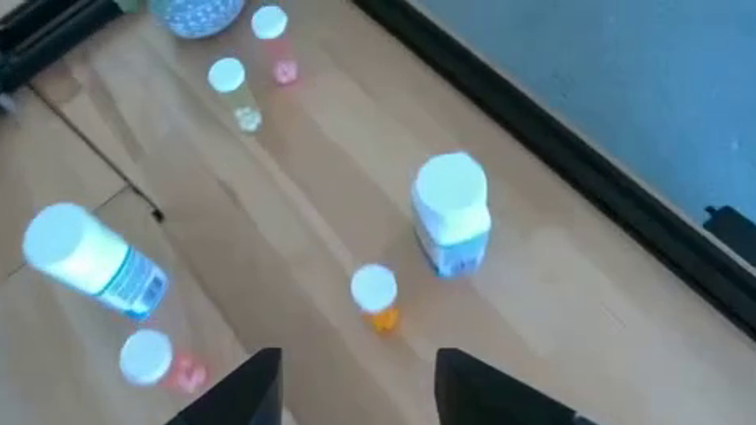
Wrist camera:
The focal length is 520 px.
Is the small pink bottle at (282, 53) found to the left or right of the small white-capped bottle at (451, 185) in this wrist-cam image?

Left

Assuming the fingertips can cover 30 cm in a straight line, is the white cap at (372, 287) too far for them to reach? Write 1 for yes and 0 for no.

0

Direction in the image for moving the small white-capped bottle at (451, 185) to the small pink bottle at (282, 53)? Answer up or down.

Up

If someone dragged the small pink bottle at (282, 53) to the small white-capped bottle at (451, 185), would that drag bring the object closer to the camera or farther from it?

Closer

